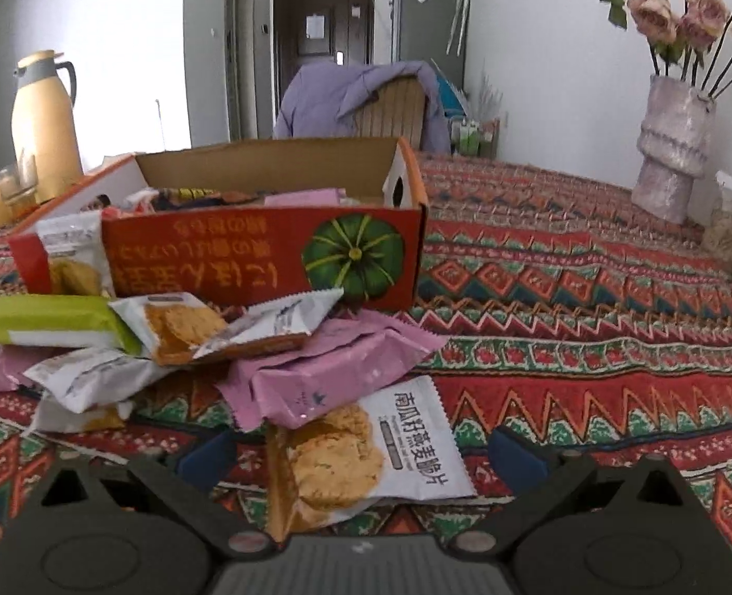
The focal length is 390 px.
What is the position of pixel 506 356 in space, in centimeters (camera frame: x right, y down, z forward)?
(8.1, 3.3, 21.0)

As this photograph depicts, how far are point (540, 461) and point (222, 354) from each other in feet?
0.446

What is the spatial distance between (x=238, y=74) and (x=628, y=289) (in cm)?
407.3

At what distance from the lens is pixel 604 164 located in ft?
2.839

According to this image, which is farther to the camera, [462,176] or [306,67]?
[306,67]

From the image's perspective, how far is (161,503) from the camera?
0.198 feet

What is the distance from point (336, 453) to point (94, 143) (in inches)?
133.88

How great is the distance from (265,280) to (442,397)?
0.126m

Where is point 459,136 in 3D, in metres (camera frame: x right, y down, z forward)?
(0.455, -0.801, 1.750)

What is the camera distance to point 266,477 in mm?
143

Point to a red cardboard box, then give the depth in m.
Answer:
(238,261), 0.223 m

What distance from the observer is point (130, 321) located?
0.188 m

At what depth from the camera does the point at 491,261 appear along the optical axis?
309mm

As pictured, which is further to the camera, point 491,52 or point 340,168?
point 491,52

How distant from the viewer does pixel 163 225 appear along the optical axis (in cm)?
20.7

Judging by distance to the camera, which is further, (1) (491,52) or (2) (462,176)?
(1) (491,52)

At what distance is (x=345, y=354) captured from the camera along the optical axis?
15.9 centimetres

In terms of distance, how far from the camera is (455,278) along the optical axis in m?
0.281
